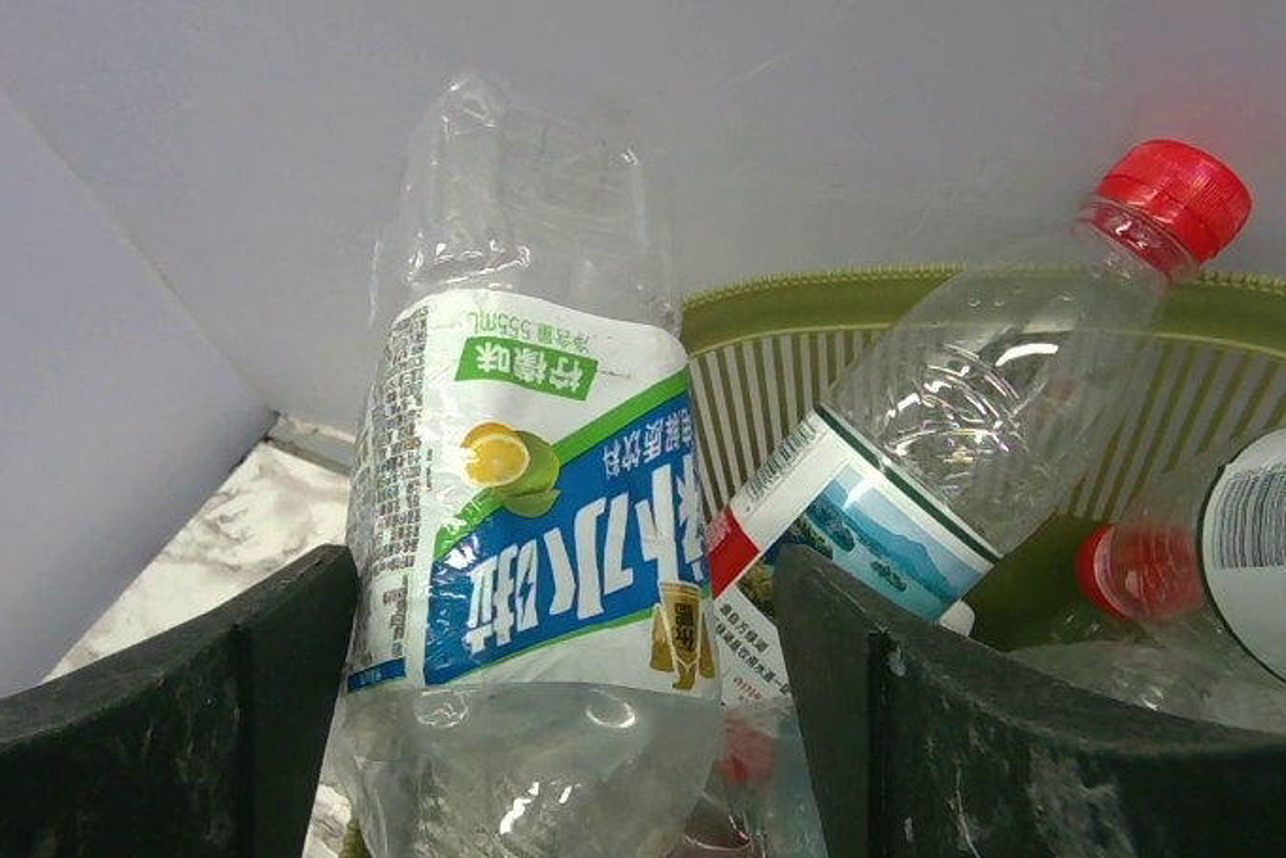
Q1. If the bottle located at 535,722 got shoved toward the red cap located at 1167,180, would it move to the right from the camera's view?
A1. Yes

Q2. Would cropping away the right half of the photo leave the red cap located at 1167,180 in it?
A2. No

Q3. In a y-up frame laid over the photo, is the y component of the offset vector from the bottle located at 535,722 toward the red cap located at 1167,180 positive or negative?
A3. Positive

